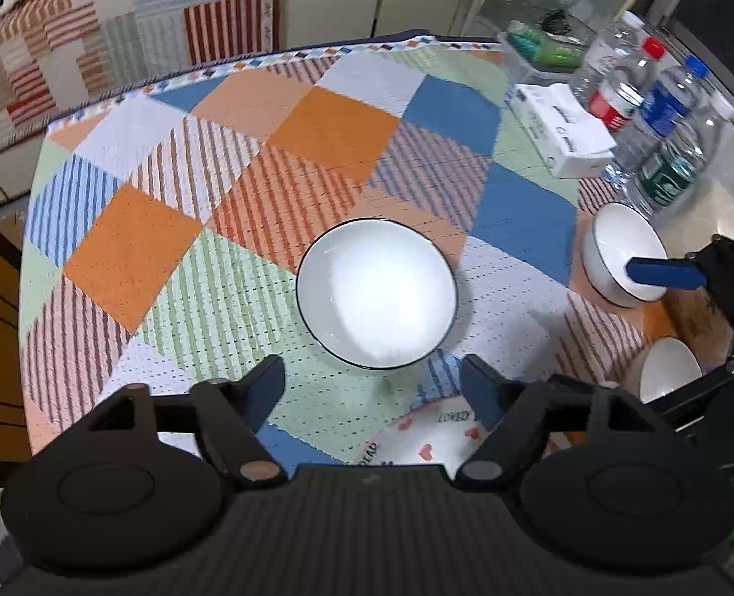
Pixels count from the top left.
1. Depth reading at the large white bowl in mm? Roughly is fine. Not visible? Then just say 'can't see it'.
312 millimetres
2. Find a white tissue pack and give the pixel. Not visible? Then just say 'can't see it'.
(562, 130)
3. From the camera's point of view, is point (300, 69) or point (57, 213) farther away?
Point (300, 69)
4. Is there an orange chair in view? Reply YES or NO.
NO
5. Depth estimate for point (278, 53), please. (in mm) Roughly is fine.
452 millimetres
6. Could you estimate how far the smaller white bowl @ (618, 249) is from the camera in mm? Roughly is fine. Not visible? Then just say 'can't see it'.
360 millimetres
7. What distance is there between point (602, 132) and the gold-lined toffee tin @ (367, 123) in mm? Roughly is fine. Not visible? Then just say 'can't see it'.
can't see it
